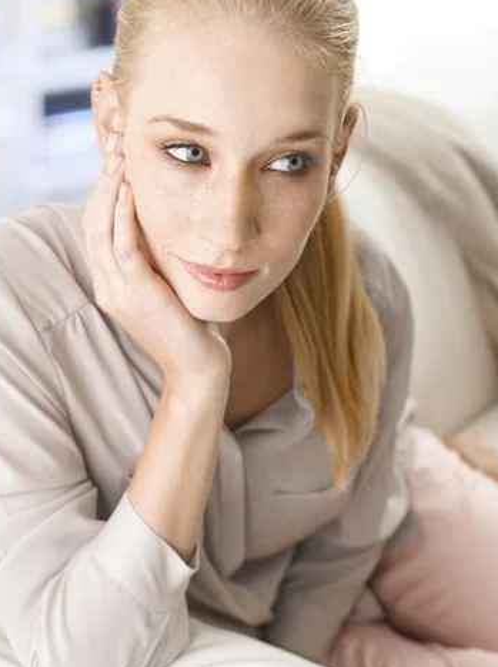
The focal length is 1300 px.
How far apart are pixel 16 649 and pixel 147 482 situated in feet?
0.56

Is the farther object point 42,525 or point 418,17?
point 418,17

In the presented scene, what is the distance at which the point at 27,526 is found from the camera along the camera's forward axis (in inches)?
41.2

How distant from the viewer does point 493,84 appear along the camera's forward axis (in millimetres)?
2259

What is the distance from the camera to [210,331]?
43.1 inches

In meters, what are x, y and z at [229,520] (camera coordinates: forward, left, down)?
(1.26, 0.02, 0.18)

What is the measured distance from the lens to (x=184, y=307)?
1081mm

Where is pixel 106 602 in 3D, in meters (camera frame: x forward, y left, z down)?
(1.03, 0.11, 0.21)

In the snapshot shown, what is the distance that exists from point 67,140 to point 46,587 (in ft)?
10.6

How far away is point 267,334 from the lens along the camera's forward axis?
1315 millimetres

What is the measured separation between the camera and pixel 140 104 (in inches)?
40.5

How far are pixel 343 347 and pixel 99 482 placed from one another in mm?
287

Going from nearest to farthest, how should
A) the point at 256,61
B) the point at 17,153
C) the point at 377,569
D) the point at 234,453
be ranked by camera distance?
the point at 256,61, the point at 234,453, the point at 377,569, the point at 17,153

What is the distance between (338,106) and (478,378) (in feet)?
3.45

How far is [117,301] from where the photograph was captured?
3.51 feet

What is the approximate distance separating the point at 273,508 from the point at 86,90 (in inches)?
124

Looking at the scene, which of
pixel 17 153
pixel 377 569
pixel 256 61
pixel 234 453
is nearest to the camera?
pixel 256 61

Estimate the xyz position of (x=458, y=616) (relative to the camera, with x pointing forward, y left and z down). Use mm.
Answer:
(1442, -232, 313)

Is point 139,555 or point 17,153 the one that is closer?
point 139,555

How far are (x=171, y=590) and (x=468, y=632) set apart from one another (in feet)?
1.67

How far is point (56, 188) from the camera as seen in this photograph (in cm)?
408

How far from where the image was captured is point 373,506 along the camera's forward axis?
141 centimetres
